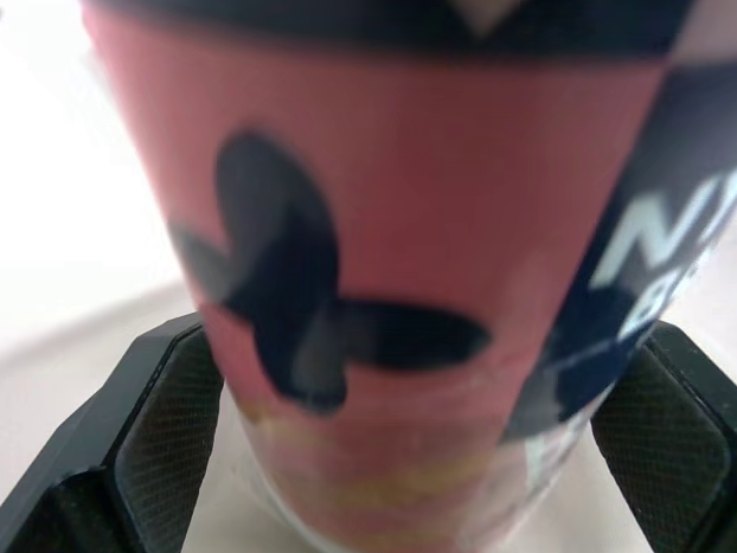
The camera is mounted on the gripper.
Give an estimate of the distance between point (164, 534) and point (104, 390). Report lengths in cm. roughly 2.2 centimetres
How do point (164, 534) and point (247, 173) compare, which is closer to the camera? point (247, 173)
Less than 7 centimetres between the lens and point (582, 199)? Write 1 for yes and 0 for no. 1
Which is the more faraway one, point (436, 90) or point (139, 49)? point (139, 49)
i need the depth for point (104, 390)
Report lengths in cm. roughly 6.3 centimetres
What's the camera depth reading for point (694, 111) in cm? roughly 4.5 centimetres
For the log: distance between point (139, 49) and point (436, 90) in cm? roughly 4.0 centimetres
